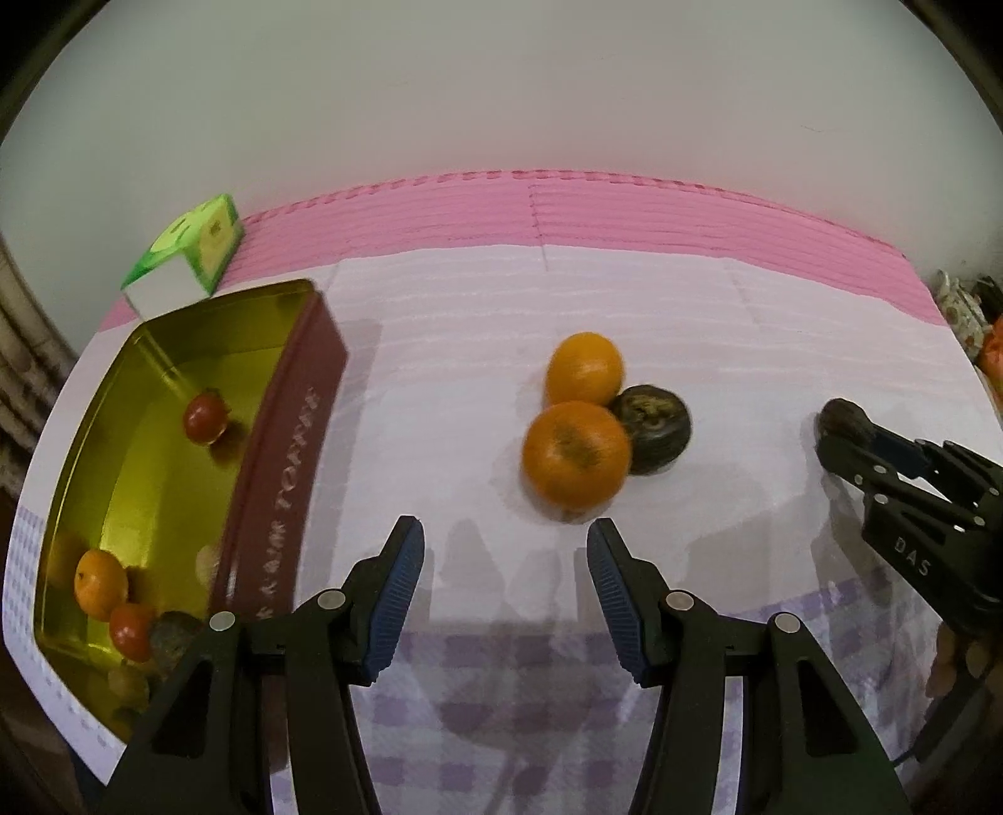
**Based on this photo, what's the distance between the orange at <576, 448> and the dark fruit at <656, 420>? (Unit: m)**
About 0.041 m

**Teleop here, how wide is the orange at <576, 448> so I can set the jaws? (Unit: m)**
About 0.040 m

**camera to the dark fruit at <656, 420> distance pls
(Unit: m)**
About 0.149 m

